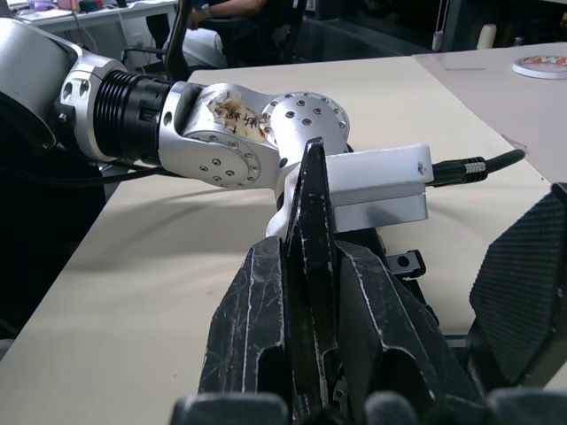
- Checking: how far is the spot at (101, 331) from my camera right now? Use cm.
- 19.9 cm
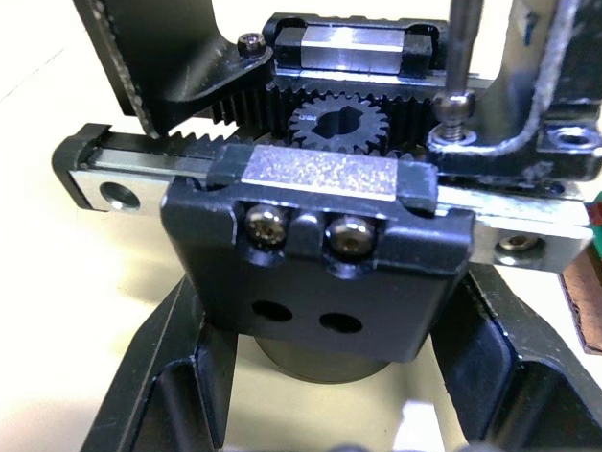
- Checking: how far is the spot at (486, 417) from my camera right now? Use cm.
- 6.2 cm
